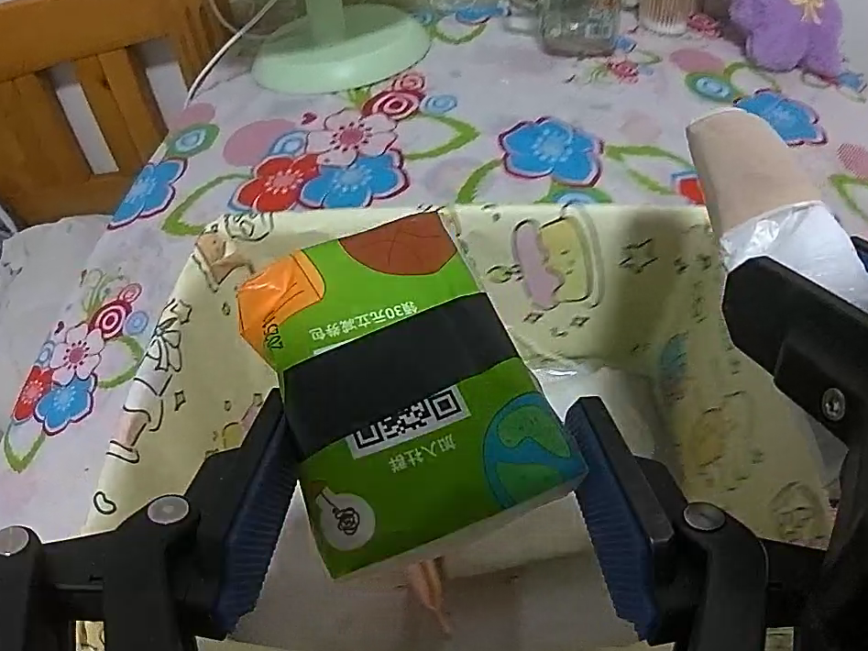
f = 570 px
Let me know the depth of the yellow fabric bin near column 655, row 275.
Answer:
8 inches
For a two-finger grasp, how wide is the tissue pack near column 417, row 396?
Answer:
2 inches
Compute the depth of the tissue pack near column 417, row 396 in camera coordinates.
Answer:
4 inches
